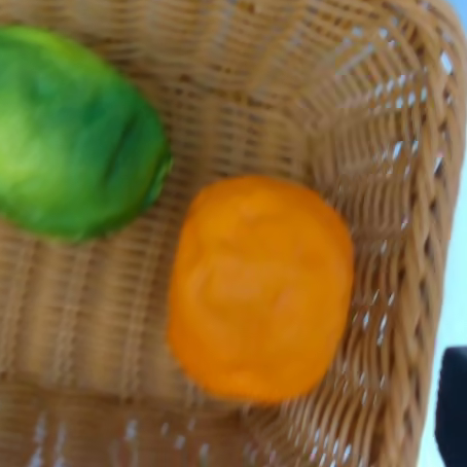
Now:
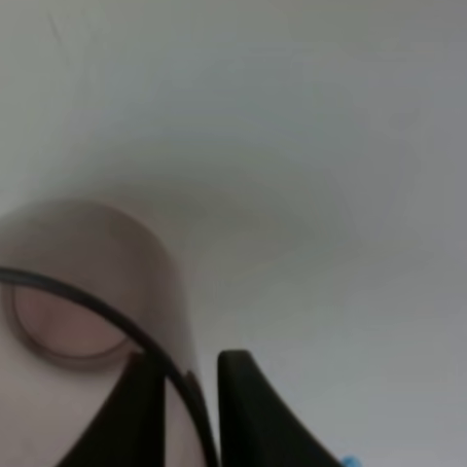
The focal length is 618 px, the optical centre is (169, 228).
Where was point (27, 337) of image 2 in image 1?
out of view
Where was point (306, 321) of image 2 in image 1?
out of view
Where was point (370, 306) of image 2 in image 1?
out of view
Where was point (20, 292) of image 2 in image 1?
out of view
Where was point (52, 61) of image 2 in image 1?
out of view
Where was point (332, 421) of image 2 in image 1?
out of view
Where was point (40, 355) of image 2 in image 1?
out of view
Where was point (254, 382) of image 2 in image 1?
on the gripper
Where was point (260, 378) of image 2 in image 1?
on the gripper
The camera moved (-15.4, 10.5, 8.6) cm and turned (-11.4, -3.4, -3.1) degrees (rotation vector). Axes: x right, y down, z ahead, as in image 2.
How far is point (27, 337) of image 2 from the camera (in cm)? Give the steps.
Match in image 1: out of view, so can't triangulate
Depth ~ 19.2 cm
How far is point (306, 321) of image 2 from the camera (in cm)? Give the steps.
Match in image 1: out of view, so can't triangulate
Depth ~ 19.7 cm
